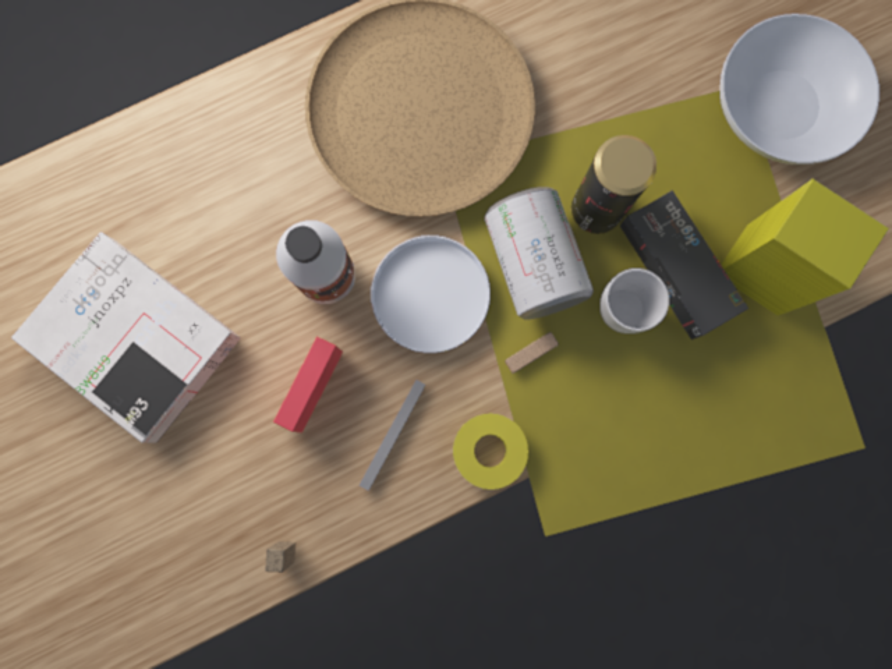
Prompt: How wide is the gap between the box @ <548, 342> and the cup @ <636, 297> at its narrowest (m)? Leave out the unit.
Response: 0.050

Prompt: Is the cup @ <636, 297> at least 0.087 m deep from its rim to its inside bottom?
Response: no

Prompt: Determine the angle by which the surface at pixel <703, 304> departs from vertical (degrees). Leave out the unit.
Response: 90

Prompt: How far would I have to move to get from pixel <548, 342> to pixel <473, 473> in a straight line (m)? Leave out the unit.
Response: 0.147

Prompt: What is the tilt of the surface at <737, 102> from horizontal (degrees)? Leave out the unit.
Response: 29

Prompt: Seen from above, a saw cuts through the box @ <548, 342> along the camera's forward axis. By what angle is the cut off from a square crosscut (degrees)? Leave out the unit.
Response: 32

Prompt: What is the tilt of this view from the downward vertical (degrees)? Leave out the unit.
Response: 8

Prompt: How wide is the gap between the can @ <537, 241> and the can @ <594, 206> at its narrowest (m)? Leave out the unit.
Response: 0.015

